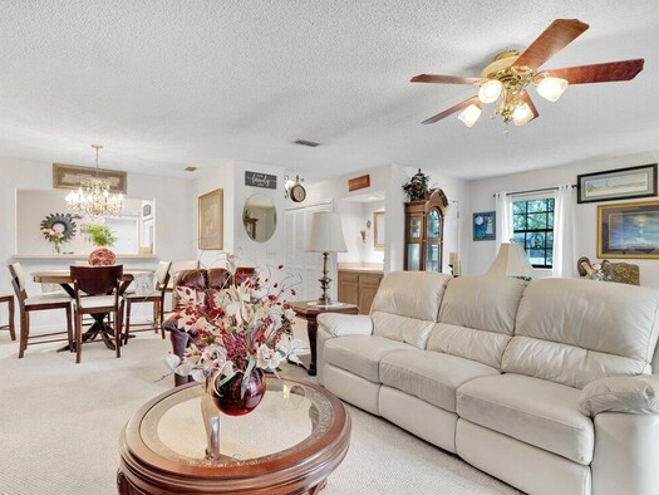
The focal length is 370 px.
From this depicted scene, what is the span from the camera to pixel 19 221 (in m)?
6.28

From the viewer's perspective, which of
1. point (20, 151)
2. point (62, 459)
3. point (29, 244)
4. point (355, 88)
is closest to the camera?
point (62, 459)

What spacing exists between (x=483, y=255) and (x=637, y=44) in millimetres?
4265

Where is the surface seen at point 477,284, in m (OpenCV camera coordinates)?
(1.05, 0.27, 2.71)

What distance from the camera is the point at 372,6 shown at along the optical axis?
1.85 meters

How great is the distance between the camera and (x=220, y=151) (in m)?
4.45

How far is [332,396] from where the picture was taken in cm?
164

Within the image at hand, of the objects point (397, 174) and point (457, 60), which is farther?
point (397, 174)

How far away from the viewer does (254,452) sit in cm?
119

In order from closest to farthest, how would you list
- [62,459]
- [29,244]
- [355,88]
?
[62,459], [355,88], [29,244]

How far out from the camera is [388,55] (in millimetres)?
2312

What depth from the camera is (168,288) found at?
16.4ft

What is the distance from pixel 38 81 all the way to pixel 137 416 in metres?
2.51

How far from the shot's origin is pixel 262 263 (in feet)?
17.3

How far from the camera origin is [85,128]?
3.49 metres

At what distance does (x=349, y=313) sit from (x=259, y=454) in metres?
2.31

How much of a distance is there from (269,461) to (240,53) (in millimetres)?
2180

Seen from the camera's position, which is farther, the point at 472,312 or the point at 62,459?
the point at 472,312

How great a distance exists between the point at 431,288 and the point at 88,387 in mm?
2858

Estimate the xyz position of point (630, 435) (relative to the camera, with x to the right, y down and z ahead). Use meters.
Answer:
(1.17, 0.74, 1.51)

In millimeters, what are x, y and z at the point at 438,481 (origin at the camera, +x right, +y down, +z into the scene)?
(529, 1150, 1819)

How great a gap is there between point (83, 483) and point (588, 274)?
5030 millimetres

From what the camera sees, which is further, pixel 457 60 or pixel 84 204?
pixel 84 204
